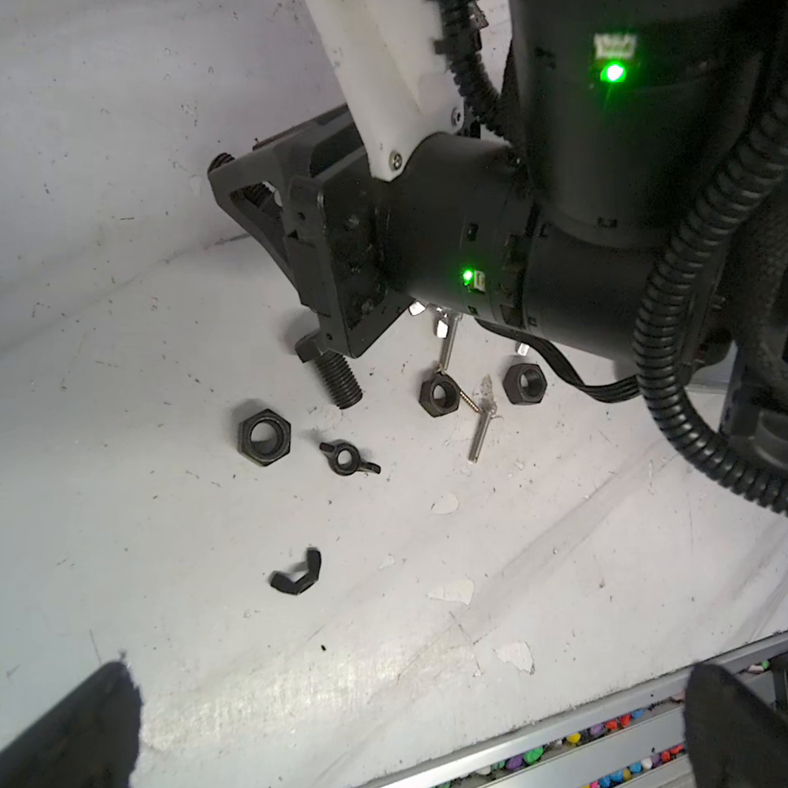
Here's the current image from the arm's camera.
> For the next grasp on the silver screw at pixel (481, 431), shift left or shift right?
Right
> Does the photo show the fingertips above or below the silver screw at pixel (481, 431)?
Below
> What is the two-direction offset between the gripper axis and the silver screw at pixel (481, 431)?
Right: 4.1cm, then down: 8.6cm
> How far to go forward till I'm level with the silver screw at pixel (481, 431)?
22.5cm
